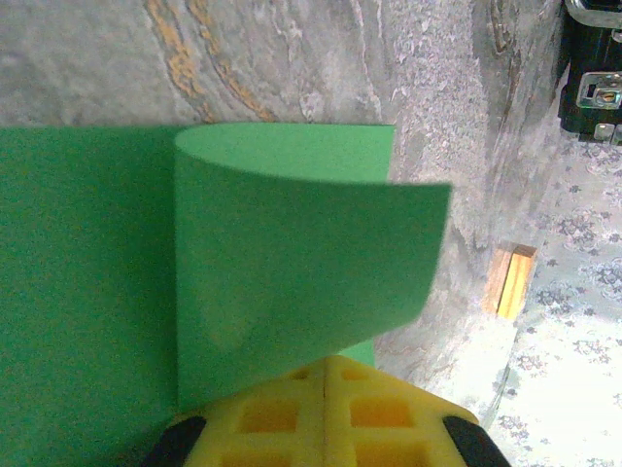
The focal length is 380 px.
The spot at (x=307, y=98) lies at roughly 0.070 meters from the camera.
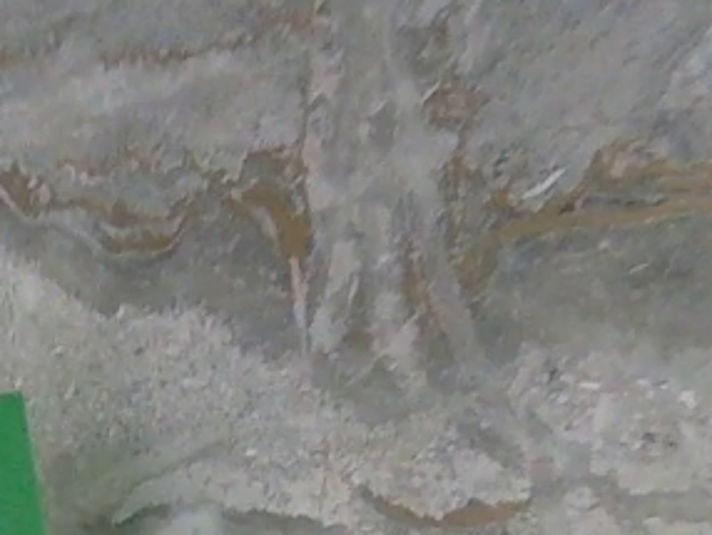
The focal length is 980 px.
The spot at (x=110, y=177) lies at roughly 0.270 meters from the camera.
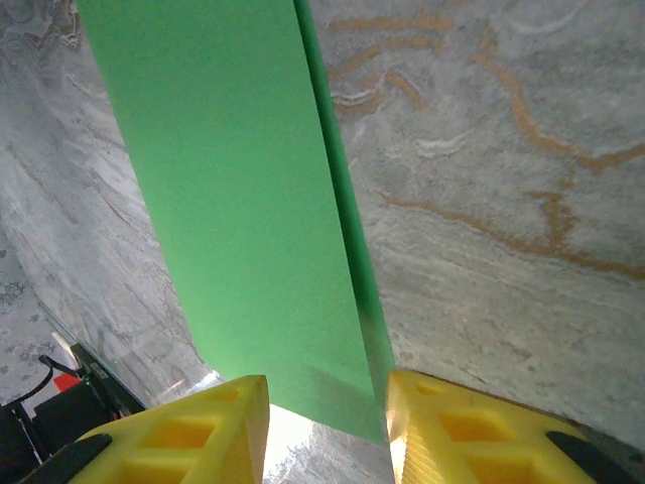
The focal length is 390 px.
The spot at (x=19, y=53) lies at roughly 0.196 meters from the camera.
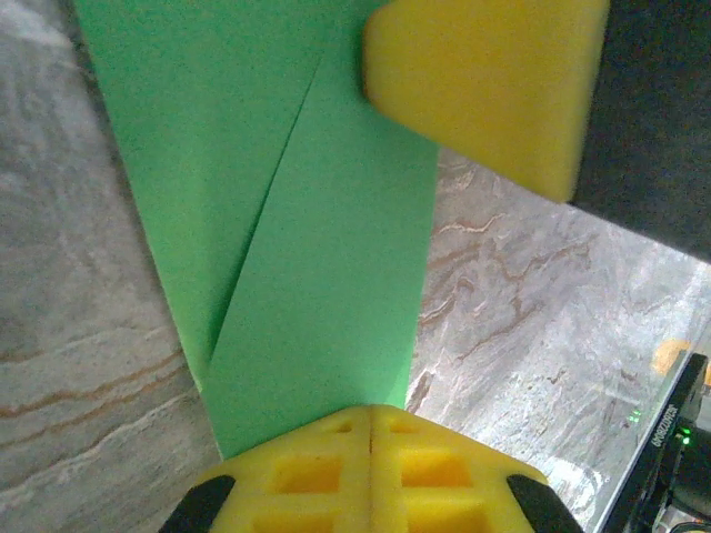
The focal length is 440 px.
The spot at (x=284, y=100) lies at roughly 0.066 meters from the camera.
